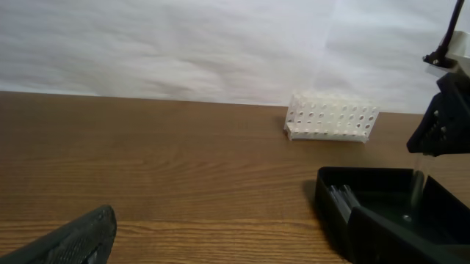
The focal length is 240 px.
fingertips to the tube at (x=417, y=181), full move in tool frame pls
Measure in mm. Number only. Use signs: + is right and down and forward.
[+254, +131, +199]
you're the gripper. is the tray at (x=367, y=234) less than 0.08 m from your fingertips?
Yes.
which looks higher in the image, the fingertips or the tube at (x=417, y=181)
The tube at (x=417, y=181).
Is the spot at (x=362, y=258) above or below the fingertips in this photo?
Below.
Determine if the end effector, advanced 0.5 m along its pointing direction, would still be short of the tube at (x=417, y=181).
No.
